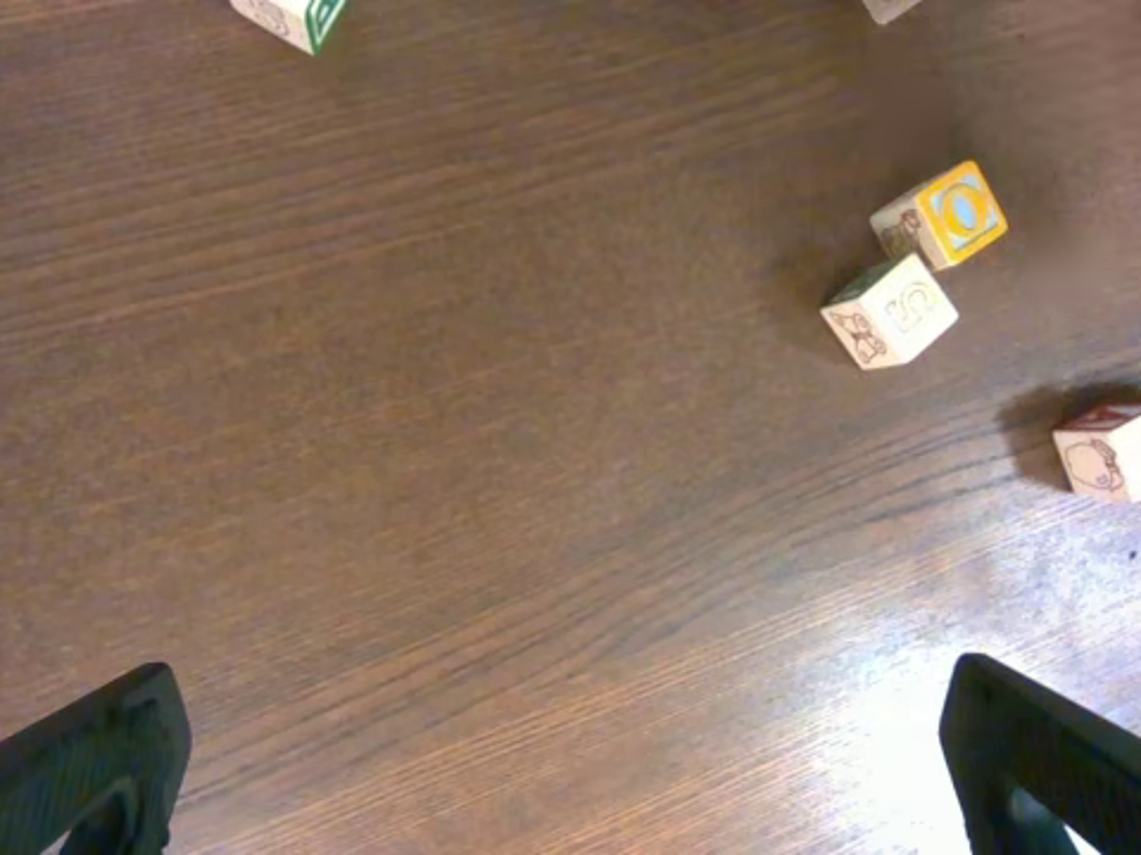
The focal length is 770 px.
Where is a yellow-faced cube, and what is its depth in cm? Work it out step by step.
Location: (944, 222)
Edge pixels: (919, 185), (960, 261)
Size in pixels = sqrt((960 - 919)^2 + (261 - 185)^2) = 86 px
Real size ≈ 3.2 cm
Distance = focal length * real size / size in pixels = 770 * 3.2 / 86 = 28.7 cm
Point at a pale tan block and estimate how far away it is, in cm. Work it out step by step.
Location: (892, 312)
Edge pixels: (863, 276), (919, 353)
Size in pixels = sqrt((919 - 863)^2 + (353 - 276)^2) = 95 px
Real size ≈ 3.5 cm
Distance = focal length * real size / size in pixels = 770 * 3.5 / 95 = 28.4 cm
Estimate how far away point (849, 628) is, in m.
0.31
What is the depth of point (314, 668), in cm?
26.9
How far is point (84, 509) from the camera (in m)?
0.26
